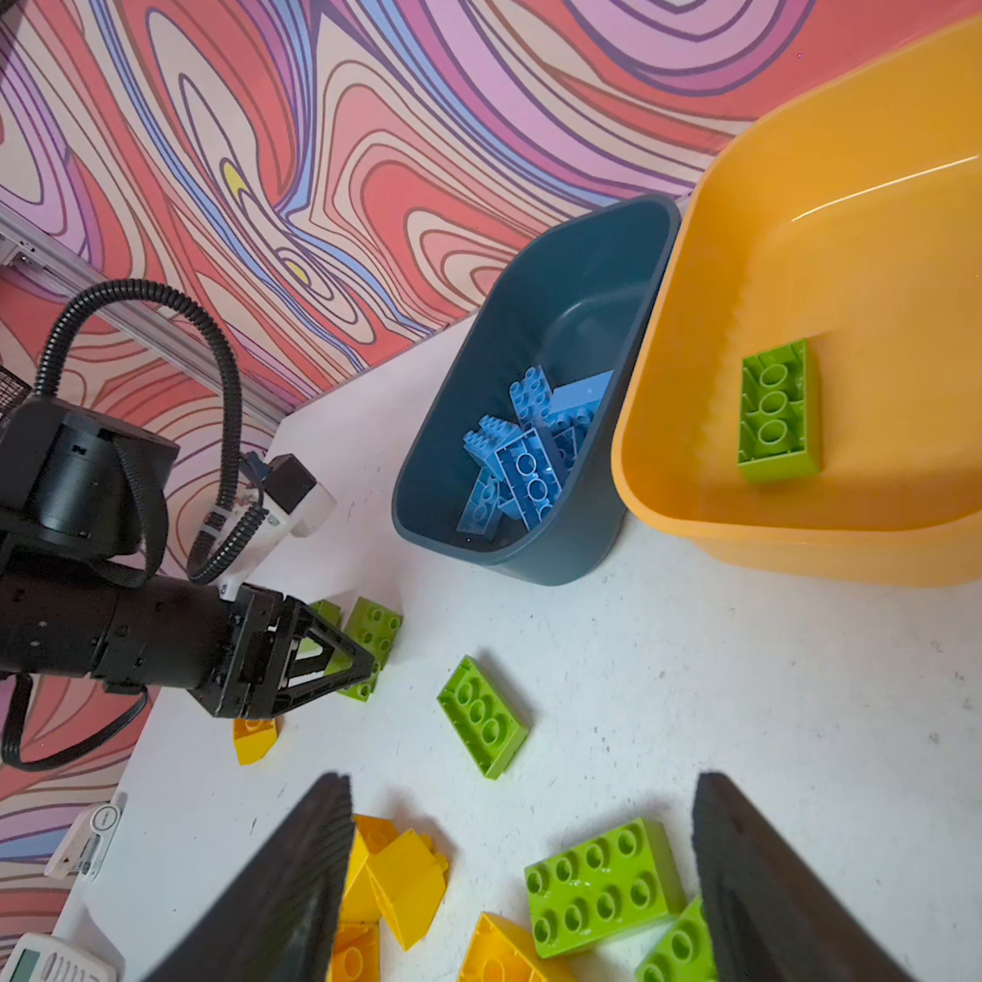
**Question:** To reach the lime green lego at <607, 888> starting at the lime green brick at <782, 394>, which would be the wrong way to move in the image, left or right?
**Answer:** right

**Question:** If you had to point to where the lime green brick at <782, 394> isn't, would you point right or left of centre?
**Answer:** left

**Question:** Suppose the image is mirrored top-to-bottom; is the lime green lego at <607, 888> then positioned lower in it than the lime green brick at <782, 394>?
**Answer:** no

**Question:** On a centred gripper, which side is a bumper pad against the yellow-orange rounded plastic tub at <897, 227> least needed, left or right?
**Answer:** left

